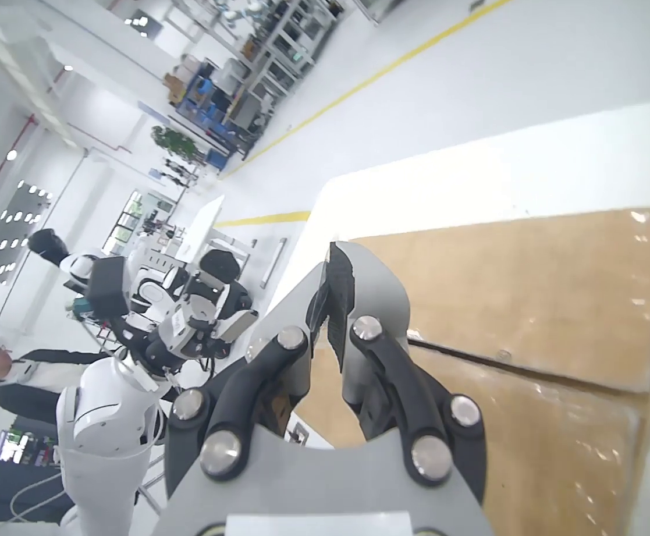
What is the distance between the camera and pixel (570,375)? Answer: Approximately 0.16m.
For this image, determine the depth of pixel (82,173). Answer: Approximately 5.74m.
How far away does pixel (427,35) sit from the point where this was shot? Answer: Approximately 2.08m.
Which is more close to camera, pixel (89,114) or pixel (526,281)? Answer: Pixel (526,281).
depth of pixel (391,440) Answer: Approximately 0.06m.
From where this photo was taken, how far away is pixel (63,222)? Answer: Approximately 5.56m.
